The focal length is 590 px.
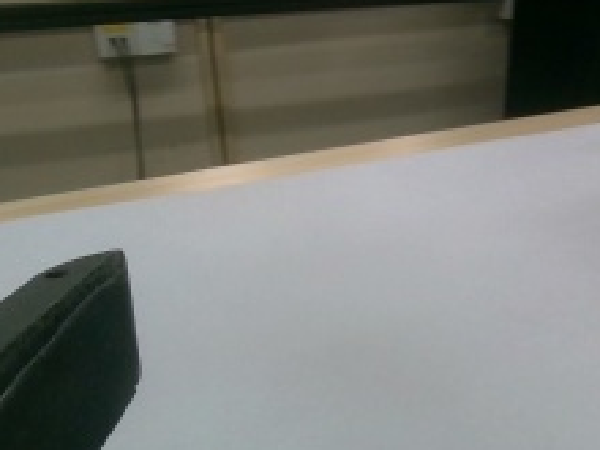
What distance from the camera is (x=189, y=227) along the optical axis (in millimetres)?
393

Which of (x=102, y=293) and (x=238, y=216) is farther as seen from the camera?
(x=238, y=216)

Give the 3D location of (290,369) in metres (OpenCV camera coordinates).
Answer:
(-0.004, 0.064, 0.261)

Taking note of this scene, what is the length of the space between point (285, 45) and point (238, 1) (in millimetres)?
180

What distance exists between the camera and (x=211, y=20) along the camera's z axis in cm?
146.8

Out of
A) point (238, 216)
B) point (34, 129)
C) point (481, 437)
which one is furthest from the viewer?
point (34, 129)

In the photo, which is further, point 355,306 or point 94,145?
point 94,145

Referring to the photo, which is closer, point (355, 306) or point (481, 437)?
point (481, 437)

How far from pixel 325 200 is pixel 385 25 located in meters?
1.347

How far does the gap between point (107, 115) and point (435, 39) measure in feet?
3.050

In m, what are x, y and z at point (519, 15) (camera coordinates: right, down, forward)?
(0.528, -0.505, 1.383)

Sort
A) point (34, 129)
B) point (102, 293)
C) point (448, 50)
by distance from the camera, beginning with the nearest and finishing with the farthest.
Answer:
point (102, 293) → point (34, 129) → point (448, 50)

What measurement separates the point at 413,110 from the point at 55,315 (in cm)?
178.9

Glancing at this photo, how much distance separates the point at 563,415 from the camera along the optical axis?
22.3 cm

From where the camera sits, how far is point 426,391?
0.241m

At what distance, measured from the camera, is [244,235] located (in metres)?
0.378

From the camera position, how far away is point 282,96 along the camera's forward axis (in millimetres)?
1620

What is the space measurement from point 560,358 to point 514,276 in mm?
69

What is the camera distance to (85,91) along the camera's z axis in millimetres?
1406

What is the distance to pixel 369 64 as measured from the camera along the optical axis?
1.667 m

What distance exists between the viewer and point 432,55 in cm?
172.7

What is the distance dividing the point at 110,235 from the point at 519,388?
0.266 m

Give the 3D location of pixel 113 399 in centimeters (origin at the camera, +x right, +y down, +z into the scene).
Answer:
(-2.6, 2.5, 8.6)
